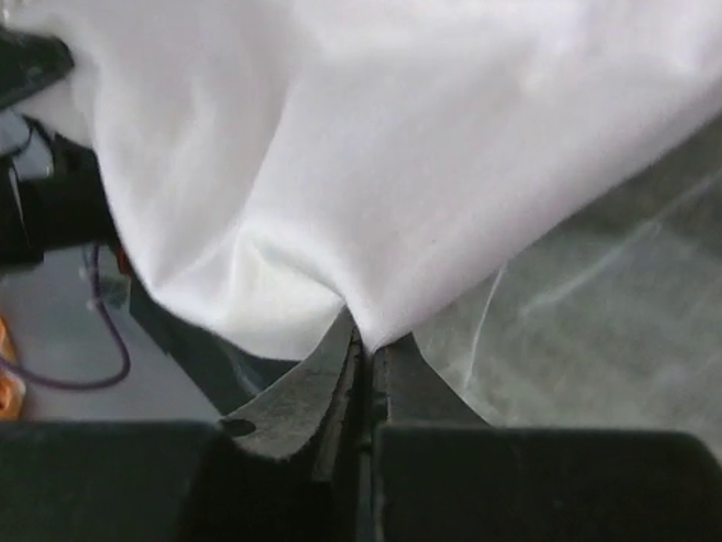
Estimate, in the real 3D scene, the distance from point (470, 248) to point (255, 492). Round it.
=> about 11 cm
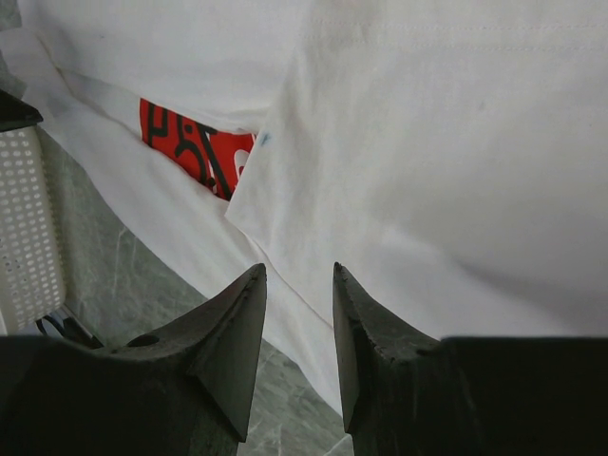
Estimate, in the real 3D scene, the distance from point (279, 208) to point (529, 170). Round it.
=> about 14 cm
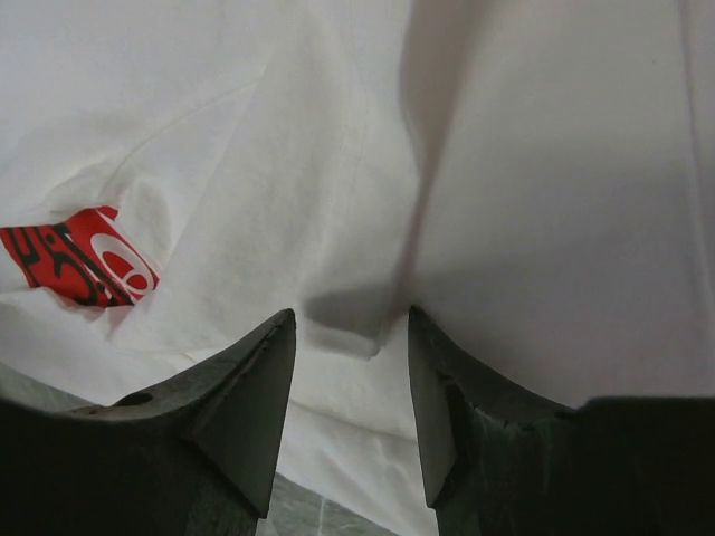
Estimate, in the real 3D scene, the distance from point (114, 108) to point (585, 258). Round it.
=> about 18 cm
